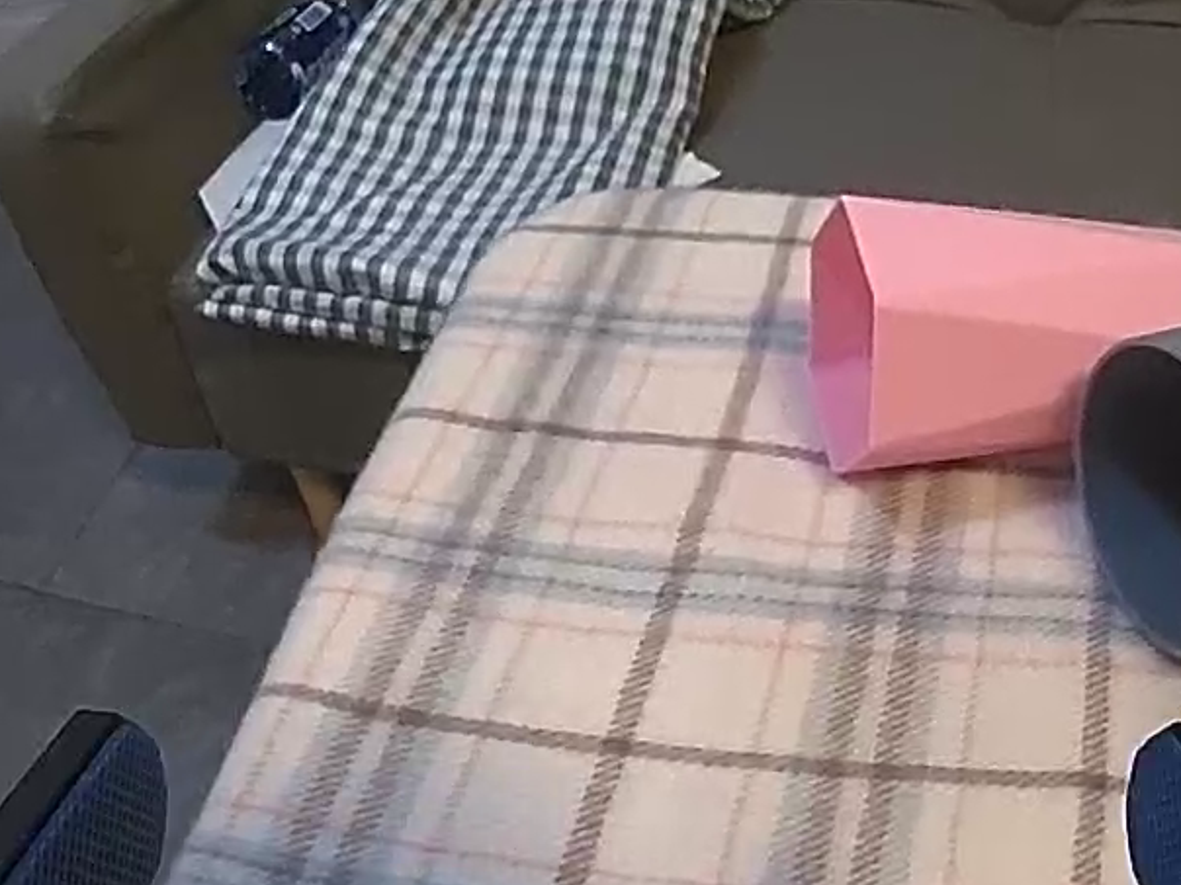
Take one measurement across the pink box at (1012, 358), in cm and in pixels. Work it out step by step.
Actual size ~ 5.6 cm
Edge pixels: (1011, 451), (1016, 213)
Size in the image = sqrt((1016 - 1011)**2 + (451 - 213)**2) = 238 px
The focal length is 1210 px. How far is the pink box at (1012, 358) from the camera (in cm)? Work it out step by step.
Depth = focal length * actual size / size in the image = 1210 * 5.6 / 238 = 28.5 cm
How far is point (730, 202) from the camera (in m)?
0.394
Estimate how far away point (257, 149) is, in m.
0.844
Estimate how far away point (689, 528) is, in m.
0.288
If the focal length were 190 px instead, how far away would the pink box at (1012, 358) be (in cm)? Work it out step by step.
Depth = focal length * actual size / size in the image = 190 * 5.6 / 238 = 4.5 cm
